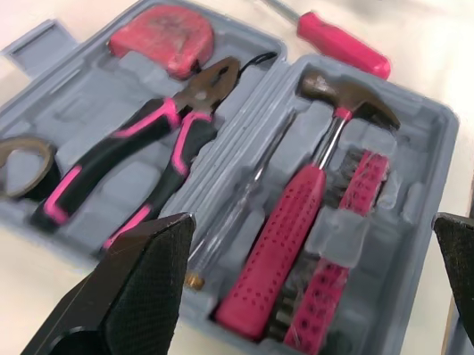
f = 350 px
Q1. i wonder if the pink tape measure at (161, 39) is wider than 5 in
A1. no

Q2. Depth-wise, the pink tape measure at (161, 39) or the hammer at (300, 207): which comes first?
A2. the hammer

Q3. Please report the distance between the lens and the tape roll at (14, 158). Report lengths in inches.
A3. 7.6 in

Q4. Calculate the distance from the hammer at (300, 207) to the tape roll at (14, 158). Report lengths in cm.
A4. 16.1 cm

